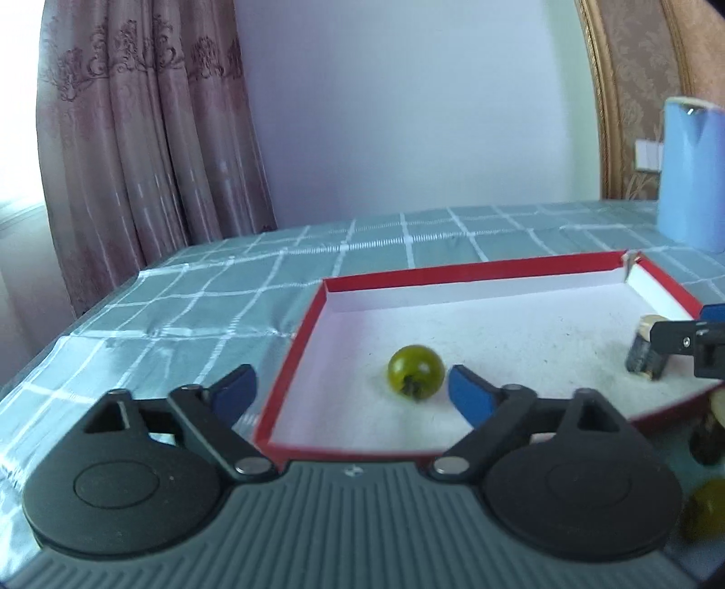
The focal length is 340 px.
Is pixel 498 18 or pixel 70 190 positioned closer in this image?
pixel 70 190

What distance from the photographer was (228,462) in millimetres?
61

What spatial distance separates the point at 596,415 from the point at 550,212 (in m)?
0.549

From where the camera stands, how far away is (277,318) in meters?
0.319

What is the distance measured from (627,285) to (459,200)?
34.04 inches

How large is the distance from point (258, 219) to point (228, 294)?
3.155 feet

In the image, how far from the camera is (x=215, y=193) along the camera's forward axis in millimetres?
1113

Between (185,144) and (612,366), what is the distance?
107.2cm

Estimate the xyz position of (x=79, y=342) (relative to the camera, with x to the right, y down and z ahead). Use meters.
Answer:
(-0.358, 0.072, 0.329)

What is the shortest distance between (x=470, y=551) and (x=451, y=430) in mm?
143

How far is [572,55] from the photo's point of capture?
0.691 meters

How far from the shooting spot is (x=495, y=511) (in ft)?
0.147

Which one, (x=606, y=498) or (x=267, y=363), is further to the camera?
(x=267, y=363)

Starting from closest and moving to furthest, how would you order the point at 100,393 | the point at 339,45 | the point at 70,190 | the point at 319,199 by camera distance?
the point at 100,393
the point at 70,190
the point at 339,45
the point at 319,199

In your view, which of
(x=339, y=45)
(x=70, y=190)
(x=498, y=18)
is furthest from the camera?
(x=339, y=45)

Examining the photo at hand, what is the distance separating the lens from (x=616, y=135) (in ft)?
2.223

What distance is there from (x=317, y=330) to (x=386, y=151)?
3.145 ft

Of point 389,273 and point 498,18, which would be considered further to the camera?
point 498,18

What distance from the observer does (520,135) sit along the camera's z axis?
0.897 metres

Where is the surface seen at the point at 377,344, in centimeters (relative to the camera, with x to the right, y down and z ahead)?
(1.9, 4.4, 25.6)

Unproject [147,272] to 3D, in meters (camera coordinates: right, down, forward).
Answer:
(-0.377, -0.027, 0.536)

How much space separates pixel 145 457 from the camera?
5.5 centimetres

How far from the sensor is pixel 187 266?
51.3cm
